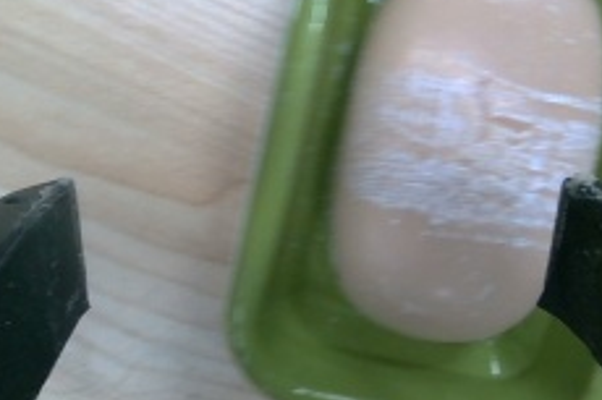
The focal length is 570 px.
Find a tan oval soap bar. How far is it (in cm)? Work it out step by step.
Location: (475, 116)
Opposite edges: (346, 122), (593, 166)
Size in the image = √((593 - 346)² + (166 - 122)²) = 251 px
Physical size ≈ 5.5 cm
Distance = focal length · physical size / size in the image = 570 · 5.5 / 251 = 12.5 cm
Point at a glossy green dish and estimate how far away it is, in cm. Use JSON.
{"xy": [511, 393], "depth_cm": 13.5}
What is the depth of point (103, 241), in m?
0.163
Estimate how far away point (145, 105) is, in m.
0.157
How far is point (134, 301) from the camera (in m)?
0.166
